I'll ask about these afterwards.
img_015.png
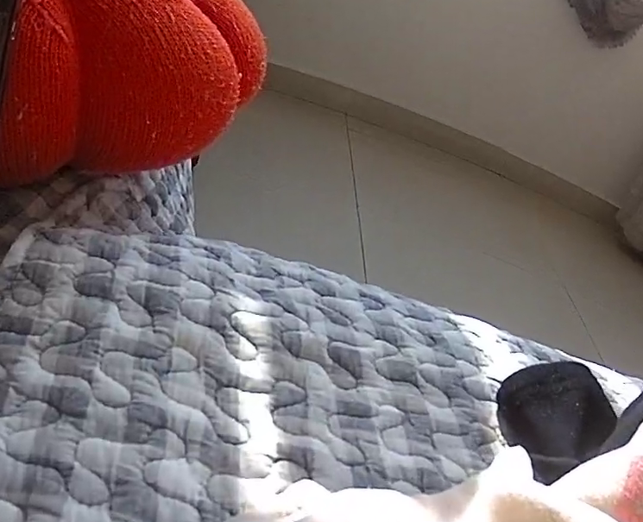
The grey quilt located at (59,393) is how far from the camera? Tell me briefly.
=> Somewhere near 21.6 cm.
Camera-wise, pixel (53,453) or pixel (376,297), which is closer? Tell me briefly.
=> Pixel (53,453).
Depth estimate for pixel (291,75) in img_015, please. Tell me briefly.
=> Pixel (291,75) in img_015 sits about 206.7 cm away.
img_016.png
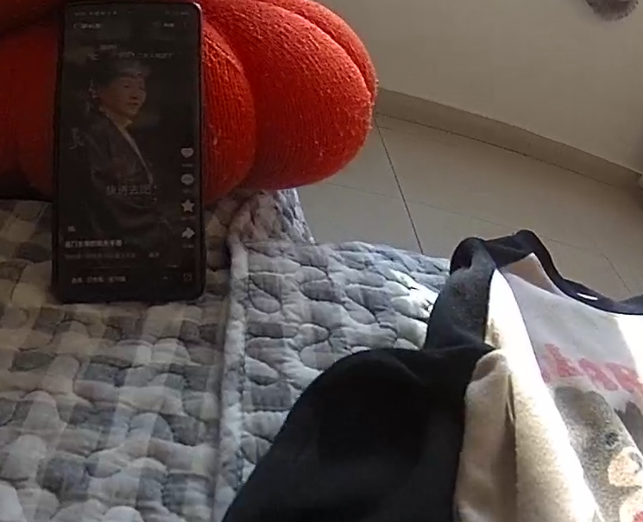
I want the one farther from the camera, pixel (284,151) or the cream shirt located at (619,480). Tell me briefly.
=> The farther one is pixel (284,151).
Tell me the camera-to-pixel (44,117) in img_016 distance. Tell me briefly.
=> It's roughly 33.2 cm from the lens.
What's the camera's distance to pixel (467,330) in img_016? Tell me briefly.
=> Its depth is about 27.4 cm.
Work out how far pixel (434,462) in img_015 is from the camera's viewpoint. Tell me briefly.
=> Pixel (434,462) in img_015 sits about 26.5 cm away.
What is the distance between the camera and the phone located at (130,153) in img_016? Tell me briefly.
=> The camera is 30.6 cm from the phone located at (130,153) in img_016.
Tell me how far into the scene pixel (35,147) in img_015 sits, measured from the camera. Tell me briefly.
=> About 30.5 cm from the camera.
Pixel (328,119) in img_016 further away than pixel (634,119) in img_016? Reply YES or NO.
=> NO.
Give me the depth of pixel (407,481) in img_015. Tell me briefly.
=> Pixel (407,481) in img_015 sits about 24.9 cm away.
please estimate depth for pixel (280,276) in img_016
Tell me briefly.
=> It's roughly 31.9 cm from the lens.
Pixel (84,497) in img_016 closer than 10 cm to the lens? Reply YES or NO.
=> NO.
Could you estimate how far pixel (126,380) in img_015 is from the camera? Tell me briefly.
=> I'd estimate 23.4 cm.
